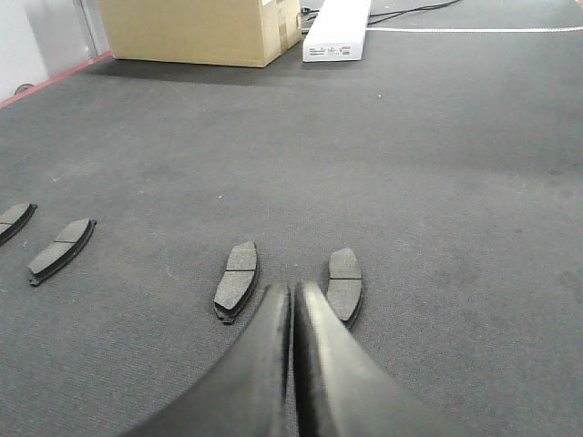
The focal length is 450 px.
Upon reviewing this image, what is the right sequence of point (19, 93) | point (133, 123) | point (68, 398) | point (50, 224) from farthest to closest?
point (19, 93) > point (133, 123) > point (50, 224) > point (68, 398)

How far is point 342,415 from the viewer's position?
0.227 ft

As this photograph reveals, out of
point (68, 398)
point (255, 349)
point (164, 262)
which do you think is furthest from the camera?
point (164, 262)

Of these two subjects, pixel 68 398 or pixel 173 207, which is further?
pixel 173 207

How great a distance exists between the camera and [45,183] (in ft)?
2.292

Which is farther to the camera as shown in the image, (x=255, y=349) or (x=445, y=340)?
(x=445, y=340)

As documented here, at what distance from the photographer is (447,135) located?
729mm

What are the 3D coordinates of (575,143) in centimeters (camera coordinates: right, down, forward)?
(42.3, -9.0, 67.4)

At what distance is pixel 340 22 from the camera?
1191 mm

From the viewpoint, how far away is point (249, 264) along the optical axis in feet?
1.603

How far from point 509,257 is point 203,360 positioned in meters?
0.333

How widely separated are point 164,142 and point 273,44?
0.459 meters

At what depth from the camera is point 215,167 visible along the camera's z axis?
699 mm

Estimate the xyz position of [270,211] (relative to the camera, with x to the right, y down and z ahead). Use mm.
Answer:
(-27, 11, 589)

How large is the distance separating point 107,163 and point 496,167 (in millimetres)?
595

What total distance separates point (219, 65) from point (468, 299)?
0.887 meters

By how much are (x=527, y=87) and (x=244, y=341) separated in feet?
3.045

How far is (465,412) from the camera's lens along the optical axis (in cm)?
34.9

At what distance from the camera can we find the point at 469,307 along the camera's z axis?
1.417 ft

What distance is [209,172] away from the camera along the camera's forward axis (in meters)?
0.687

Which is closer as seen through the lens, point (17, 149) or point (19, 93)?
point (17, 149)

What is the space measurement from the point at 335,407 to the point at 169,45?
3.930ft

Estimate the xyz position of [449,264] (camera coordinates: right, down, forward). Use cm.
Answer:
(16.9, 6.5, 48.1)
